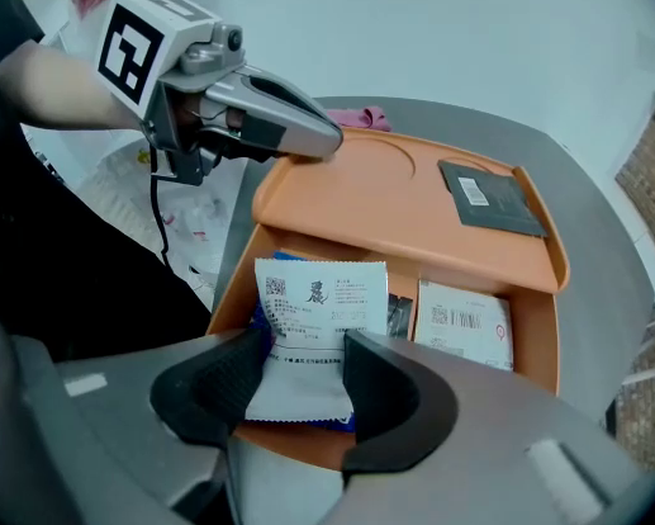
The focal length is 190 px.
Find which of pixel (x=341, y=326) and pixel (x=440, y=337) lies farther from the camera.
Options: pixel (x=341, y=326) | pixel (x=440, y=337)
pixel (x=440, y=337)
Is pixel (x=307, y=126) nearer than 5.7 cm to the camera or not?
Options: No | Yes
No
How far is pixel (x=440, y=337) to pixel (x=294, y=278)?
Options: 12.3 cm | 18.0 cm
12.3 cm
